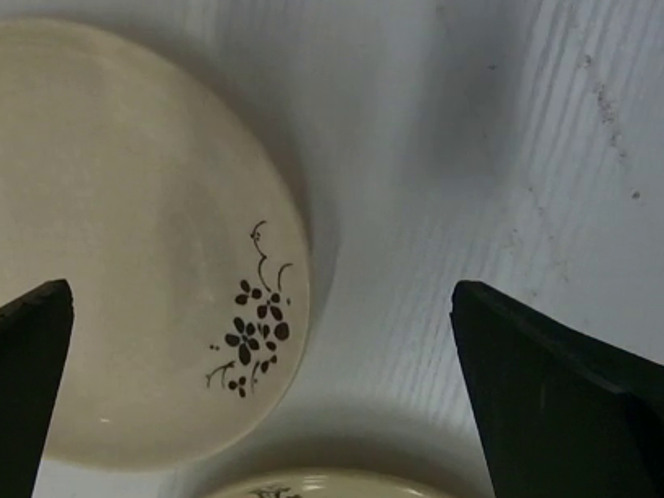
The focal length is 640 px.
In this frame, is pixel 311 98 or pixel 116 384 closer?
pixel 311 98

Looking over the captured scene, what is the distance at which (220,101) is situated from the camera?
173 mm

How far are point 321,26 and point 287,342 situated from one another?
9.6 cm

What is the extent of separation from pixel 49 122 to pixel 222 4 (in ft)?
0.212

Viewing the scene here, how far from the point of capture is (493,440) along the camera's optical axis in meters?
0.132

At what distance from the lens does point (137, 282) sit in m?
0.203

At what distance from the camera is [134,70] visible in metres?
0.170

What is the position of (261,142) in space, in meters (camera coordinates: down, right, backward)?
(-0.030, -0.020, -0.180)

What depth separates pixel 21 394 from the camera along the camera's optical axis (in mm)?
117

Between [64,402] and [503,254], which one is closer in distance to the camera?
[503,254]

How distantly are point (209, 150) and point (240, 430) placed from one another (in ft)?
0.321

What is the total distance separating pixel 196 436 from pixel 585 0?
182 mm

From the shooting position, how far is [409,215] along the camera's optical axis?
18.7 centimetres

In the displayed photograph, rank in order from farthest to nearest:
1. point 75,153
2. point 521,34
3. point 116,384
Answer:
point 116,384
point 75,153
point 521,34

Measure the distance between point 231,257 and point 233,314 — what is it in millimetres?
20

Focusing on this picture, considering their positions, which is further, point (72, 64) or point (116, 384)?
point (116, 384)

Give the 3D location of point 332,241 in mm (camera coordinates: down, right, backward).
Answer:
(-2, 0, -193)

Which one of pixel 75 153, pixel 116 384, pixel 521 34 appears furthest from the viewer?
pixel 116 384

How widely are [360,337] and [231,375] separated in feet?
0.143

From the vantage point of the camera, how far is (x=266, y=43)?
170 mm

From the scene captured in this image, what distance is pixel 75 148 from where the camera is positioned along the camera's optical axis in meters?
0.186

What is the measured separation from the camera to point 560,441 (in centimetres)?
10.3

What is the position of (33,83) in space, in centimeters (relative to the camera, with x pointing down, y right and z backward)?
(-4.9, -8.8, -17.9)
